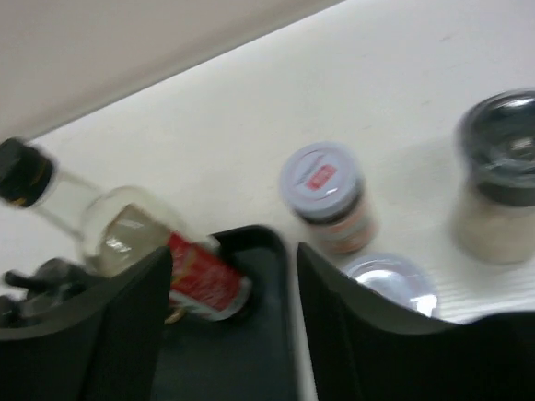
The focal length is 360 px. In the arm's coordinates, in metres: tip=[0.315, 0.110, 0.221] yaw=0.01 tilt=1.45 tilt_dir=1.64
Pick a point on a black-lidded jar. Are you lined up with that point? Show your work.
Black-lidded jar: pixel (497, 184)
Where the gripper would land if lowered straight down: (349, 343)
Offset right in the picture ≈ 0.116 m
Offset up in the picture ≈ 0.049 m
Picture right, in the arm's axes = (cos(yaw), sin(yaw)) = (cos(0.01), sin(0.01)) = (1.000, 0.010)
Picture up, in the arm's axes = (-sin(yaw), cos(yaw)) = (-0.010, 1.000)
Move = offset right × picture right + offset up × picture up = 0.116 × (1.000, 0.010) + 0.049 × (-0.010, 1.000) = (0.116, 0.050) m
New position = tip + move = (0.315, 0.110) + (0.116, 0.050) = (0.431, 0.160) m
Length of the move = √(0.116² + 0.050²) = 0.126 m
Lined up (within 0.02 m)? 0.126 ≥ 0.02, so no
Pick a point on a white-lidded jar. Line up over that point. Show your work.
White-lidded jar: pixel (327, 195)
Where the gripper would land if lowered straight down: (349, 343)
Offset right in the picture ≈ 0.020 m (as if seen from straight overhead; perspective puts the point's pixel left of the landing spot)
Offset up in the picture ≈ 0.085 m
Picture right, in the arm's axes = (cos(yaw), sin(yaw)) = (cos(0.01), sin(0.01)) = (1.000, 0.010)
Picture up, in the arm's axes = (-sin(yaw), cos(yaw)) = (-0.010, 1.000)
Move = offset right × picture right + offset up × picture up = 0.020 × (1.000, 0.010) + 0.085 × (-0.010, 1.000) = (0.019, 0.085) m
New position = tip + move = (0.315, 0.110) + (0.019, 0.085) = (0.334, 0.195) m
Length of the move = √(0.019² + 0.085²) = 0.087 m
Lined up already (within 0.02 m)? 0.087 ≥ 0.02, so no
